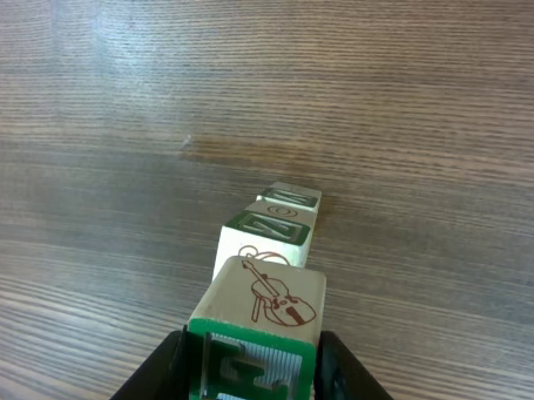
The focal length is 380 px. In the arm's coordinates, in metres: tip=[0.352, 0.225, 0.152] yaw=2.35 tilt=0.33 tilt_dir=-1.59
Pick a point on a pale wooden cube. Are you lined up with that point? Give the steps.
Pale wooden cube: at (265, 235)
Going straight down, the gripper lands at: (252, 349)
Offset right in the picture: about -0.006 m (as if seen from straight overhead; perspective puts the point's pixel right of the landing spot)
Offset up in the picture: about 0.016 m
Picture right, in the arm's axes = (cos(yaw), sin(yaw)) = (cos(2.35), sin(2.35)) = (-0.703, 0.711)
Picture up, in the arm's axes = (-sin(yaw), cos(yaw)) = (-0.711, -0.703)
Move = offset right * picture right + offset up * picture up = -0.006 * (-0.703, 0.711) + 0.016 * (-0.711, -0.703) = (-0.007, -0.016) m
New position = tip + move = (0.352, 0.225) + (-0.007, -0.016) = (0.345, 0.209) m
Length of the move = sqrt((-0.007)^2 + (-0.016)^2) = 0.017 m
Lined up (within 0.02 m)? 0.017 < 0.02, so yes
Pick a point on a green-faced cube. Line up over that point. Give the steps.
Green-faced cube: at (255, 321)
Going straight down, the gripper lands at: (252, 349)
Offset right in the picture: about 0.001 m
Offset up in the picture: about 0.010 m
Picture right, in the arm's axes = (cos(yaw), sin(yaw)) = (cos(2.35), sin(2.35)) = (-0.703, 0.711)
Picture up, in the arm's axes = (-sin(yaw), cos(yaw)) = (-0.711, -0.703)
Move = offset right * picture right + offset up * picture up = 0.001 * (-0.703, 0.711) + 0.010 * (-0.711, -0.703) = (-0.008, -0.006) m
New position = tip + move = (0.352, 0.225) + (-0.008, -0.006) = (0.344, 0.219) m
Length of the move = sqrt((-0.008)^2 + (-0.006)^2) = 0.010 m
Lined up before moving (within 0.02 m)? 0.010 < 0.02, so yes
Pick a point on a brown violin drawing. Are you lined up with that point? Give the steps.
Brown violin drawing: at (284, 309)
Going straight down, the gripper lands at: (252, 349)
Offset right in the picture: about 0.008 m
Offset up in the picture: about 0.011 m
Picture right, in the arm's axes = (cos(yaw), sin(yaw)) = (cos(2.35), sin(2.35)) = (-0.703, 0.711)
Picture up, in the arm's axes = (-sin(yaw), cos(yaw)) = (-0.711, -0.703)
Move = offset right * picture right + offset up * picture up = 0.008 * (-0.703, 0.711) + 0.011 * (-0.711, -0.703) = (-0.013, -0.002) m
New position = tip + move = (0.352, 0.225) + (-0.013, -0.002) = (0.339, 0.223) m
Length of the move = sqrt((-0.013)^2 + (-0.002)^2) = 0.013 m
Lined up (within 0.02 m)? 0.013 < 0.02, so yes
